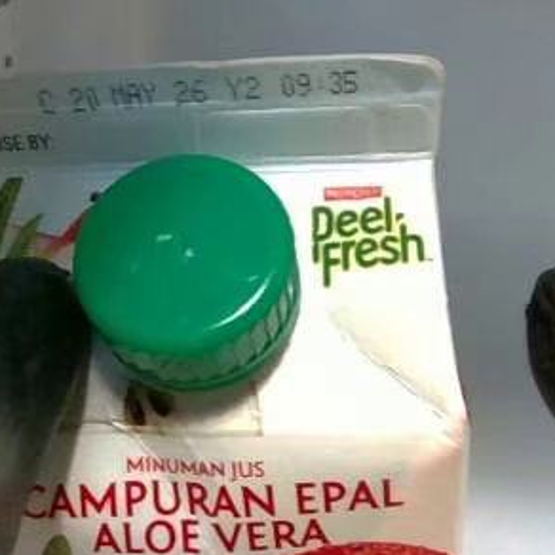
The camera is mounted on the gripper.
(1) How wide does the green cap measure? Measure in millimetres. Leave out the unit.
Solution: 24
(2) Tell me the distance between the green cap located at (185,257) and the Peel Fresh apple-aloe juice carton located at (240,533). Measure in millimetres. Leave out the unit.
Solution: 36
